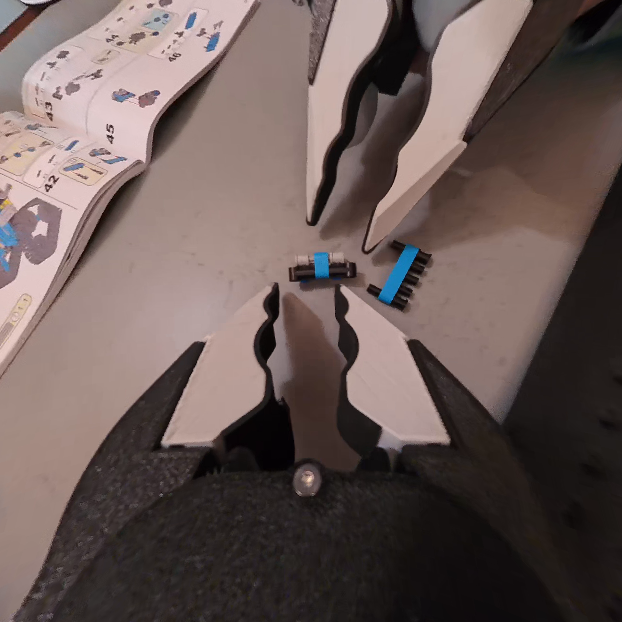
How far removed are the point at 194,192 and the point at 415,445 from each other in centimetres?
20.3

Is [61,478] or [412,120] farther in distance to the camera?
[412,120]

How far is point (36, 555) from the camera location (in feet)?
0.46

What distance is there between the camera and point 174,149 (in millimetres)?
198

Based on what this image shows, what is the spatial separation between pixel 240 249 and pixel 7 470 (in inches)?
7.34

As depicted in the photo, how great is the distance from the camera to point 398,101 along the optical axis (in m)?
0.19

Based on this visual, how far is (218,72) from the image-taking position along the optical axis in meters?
0.21

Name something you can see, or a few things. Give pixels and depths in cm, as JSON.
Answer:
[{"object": "open building-instruction booklet", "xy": [84, 118], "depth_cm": 19.9}]

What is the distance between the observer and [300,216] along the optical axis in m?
0.17

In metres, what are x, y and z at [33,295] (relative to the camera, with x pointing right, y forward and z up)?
(-0.183, 0.172, 0.010)

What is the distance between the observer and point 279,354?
154 millimetres

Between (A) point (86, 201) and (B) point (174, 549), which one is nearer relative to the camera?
(B) point (174, 549)

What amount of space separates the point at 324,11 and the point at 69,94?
0.21 meters

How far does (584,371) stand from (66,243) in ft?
0.99

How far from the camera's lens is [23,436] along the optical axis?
0.509ft

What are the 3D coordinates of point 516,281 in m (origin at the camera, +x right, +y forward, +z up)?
(0.120, 0.152, 0.017)

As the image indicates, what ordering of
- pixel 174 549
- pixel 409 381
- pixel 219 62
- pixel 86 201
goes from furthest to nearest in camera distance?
pixel 219 62, pixel 86 201, pixel 409 381, pixel 174 549

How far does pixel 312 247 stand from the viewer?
0.17 meters
